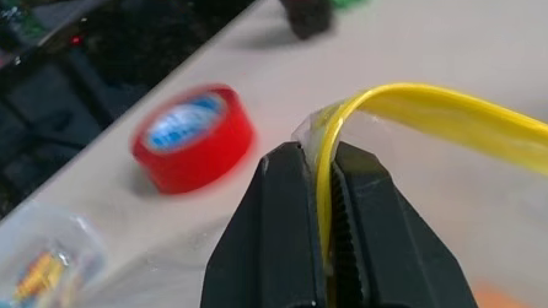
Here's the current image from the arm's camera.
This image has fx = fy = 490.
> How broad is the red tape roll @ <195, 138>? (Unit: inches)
Close to 3.8 in.
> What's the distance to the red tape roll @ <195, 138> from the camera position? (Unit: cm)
It's roughly 40.4 cm from the lens.
